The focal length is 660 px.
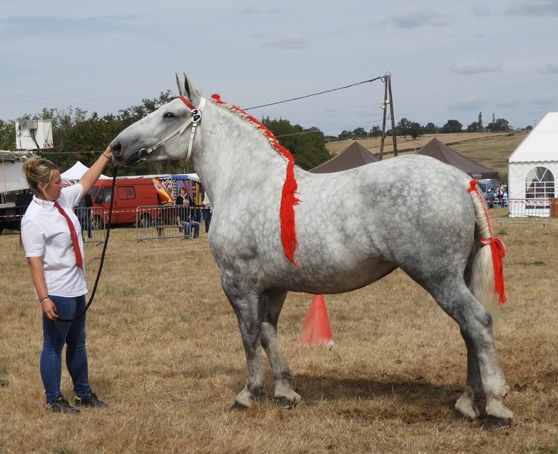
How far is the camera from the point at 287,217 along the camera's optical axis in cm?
497

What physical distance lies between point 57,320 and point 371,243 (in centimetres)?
254

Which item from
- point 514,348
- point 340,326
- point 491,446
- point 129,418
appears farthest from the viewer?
point 340,326

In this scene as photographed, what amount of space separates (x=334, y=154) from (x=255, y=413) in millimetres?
72503

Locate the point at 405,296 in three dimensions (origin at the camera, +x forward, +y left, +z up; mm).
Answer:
(10422, -1987, -1087)

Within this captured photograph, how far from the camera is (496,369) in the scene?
4.54 m

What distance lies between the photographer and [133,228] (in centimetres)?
2780

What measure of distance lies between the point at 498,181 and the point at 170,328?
47.3 meters

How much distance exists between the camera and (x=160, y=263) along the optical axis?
51.8 feet

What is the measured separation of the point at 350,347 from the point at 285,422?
7.92 feet

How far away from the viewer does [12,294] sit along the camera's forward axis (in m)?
11.6

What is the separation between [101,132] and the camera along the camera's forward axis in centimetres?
5991

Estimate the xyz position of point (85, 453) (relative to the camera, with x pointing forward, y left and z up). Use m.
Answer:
(4.37, 1.27, -1.49)

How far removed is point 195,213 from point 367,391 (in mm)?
18100

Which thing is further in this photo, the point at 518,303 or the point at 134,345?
the point at 518,303

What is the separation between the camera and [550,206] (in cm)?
2762

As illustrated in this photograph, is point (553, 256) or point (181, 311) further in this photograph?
point (553, 256)

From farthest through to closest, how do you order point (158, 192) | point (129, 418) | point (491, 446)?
point (158, 192)
point (129, 418)
point (491, 446)

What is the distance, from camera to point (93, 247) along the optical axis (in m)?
20.0

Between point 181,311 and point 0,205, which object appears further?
point 0,205

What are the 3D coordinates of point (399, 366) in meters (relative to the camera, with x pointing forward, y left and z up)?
(6.58, -1.20, -1.38)

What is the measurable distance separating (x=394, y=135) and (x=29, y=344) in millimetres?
29026

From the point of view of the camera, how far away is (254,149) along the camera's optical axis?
561 cm
